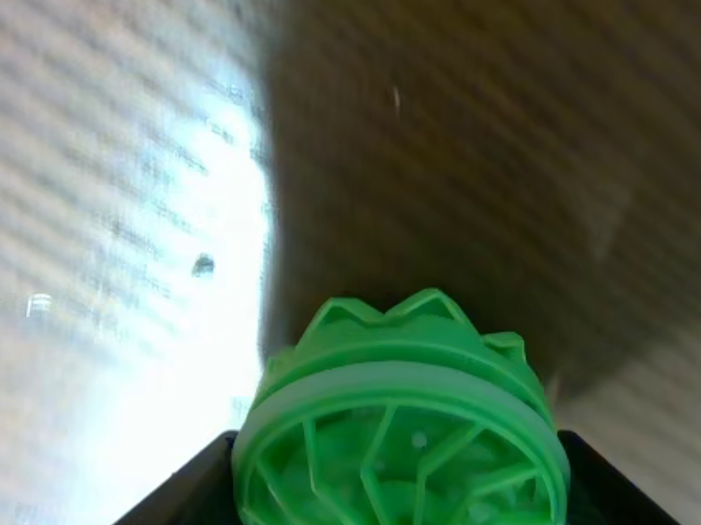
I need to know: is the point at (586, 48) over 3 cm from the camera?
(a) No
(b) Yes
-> (b) Yes
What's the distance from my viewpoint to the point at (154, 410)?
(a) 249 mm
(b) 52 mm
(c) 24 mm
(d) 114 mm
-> (d) 114 mm
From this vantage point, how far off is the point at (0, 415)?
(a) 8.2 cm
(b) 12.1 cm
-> (b) 12.1 cm
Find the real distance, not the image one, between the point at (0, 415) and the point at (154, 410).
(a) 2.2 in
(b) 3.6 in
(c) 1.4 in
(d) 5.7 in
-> (c) 1.4 in
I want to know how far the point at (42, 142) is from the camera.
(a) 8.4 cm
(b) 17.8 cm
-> (a) 8.4 cm
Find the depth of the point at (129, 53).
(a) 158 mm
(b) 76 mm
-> (b) 76 mm
